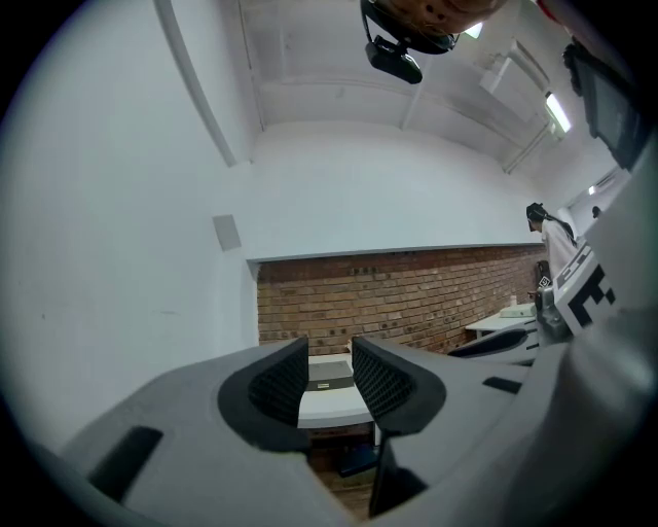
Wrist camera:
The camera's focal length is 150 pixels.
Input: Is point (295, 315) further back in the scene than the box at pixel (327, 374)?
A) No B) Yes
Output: B
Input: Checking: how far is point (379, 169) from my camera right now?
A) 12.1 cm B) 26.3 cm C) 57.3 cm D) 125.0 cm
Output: D
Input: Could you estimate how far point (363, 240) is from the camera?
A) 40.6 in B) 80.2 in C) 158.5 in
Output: A
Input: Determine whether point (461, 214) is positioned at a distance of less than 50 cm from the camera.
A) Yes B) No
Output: B
